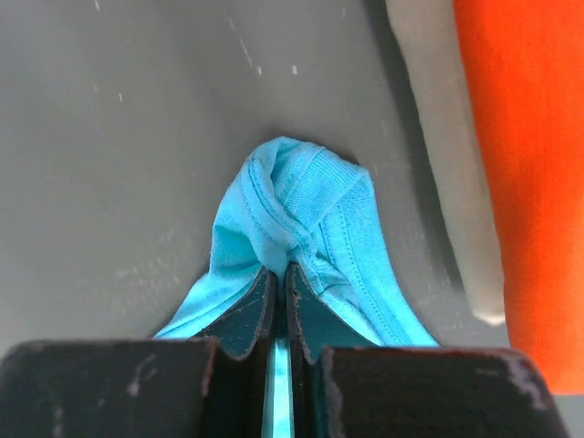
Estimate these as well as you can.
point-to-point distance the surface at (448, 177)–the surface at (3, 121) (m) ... 0.163
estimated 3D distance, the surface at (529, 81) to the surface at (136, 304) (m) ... 0.163
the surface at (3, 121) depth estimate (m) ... 0.130
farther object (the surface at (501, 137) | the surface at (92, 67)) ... surface at (92, 67)
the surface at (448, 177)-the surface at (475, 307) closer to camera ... surface at (448, 177)
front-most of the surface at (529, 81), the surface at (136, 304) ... surface at (529, 81)
